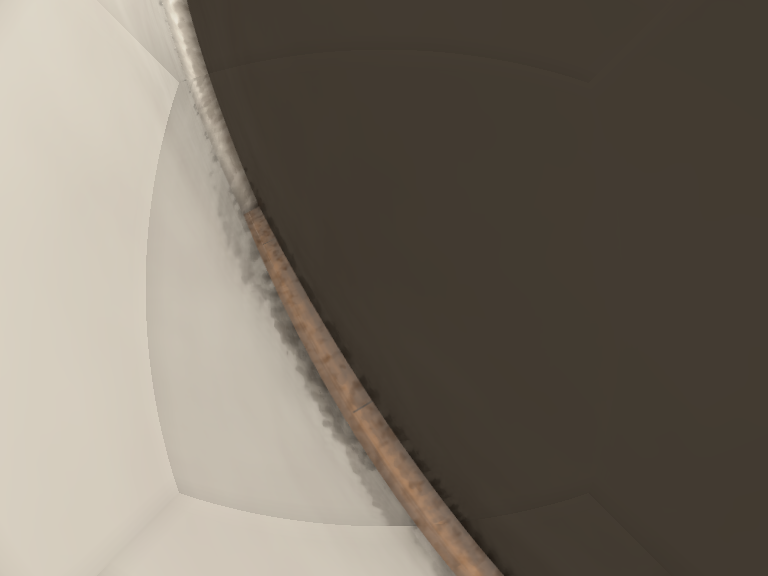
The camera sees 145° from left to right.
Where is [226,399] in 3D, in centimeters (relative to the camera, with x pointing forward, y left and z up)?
(12.7, 7.7, -5.4)

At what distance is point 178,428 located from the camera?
0.074m

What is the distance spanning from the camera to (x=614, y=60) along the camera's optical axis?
0.074 feet

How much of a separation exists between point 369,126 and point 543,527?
0.702ft

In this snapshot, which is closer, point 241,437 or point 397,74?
point 397,74

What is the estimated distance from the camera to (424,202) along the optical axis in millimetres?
84

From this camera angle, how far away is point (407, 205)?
0.094 metres

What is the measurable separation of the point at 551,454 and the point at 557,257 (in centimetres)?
7.6

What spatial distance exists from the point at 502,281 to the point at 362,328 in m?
0.243

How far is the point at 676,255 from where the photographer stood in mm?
28

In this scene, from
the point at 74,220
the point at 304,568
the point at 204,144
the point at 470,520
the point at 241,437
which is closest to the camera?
the point at 74,220

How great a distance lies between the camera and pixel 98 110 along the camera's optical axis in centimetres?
8.4

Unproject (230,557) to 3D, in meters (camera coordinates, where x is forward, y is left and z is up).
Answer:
(0.052, 0.042, -0.074)

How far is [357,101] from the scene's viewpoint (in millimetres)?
85

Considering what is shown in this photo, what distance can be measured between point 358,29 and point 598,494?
0.157 meters

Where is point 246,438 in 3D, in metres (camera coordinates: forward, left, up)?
(0.122, 0.065, -0.072)

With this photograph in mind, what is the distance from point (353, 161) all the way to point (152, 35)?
0.566m

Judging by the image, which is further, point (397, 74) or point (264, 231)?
point (264, 231)

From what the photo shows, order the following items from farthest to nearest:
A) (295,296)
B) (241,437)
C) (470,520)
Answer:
(295,296) > (470,520) > (241,437)

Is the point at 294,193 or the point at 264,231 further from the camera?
the point at 264,231

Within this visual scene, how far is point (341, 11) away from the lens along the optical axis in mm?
62

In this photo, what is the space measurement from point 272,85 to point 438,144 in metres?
0.164

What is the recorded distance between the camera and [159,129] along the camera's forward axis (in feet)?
0.699
